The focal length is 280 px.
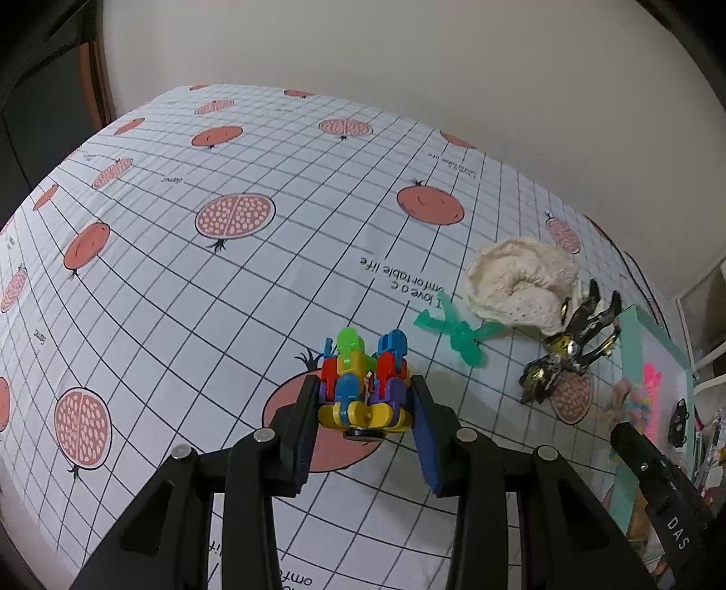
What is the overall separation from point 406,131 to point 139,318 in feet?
1.30

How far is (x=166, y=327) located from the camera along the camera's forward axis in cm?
15.5

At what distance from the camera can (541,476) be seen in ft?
0.18

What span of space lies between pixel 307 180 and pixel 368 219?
7.7 centimetres

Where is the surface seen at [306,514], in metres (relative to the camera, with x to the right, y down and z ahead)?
(-0.031, 0.110, 0.120)

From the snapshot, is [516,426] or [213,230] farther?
[213,230]

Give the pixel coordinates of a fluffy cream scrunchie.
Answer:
(522, 286)

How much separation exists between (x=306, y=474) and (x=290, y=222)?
192 millimetres

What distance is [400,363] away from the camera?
0.351 ft

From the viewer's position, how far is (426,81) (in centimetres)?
33.6

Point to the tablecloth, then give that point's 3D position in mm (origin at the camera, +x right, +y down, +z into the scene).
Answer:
[182,282], at (-133, -23, 173)

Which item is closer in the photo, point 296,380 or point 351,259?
point 296,380

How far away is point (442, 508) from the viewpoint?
13.2cm

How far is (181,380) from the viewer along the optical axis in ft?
0.47

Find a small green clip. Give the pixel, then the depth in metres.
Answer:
(458, 336), 0.176 metres

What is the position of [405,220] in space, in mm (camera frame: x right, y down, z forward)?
(38, -82, 238)

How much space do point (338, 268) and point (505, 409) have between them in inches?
6.17

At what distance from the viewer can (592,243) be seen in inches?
12.12

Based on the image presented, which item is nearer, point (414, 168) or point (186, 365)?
point (186, 365)

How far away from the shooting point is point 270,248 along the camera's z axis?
200 mm
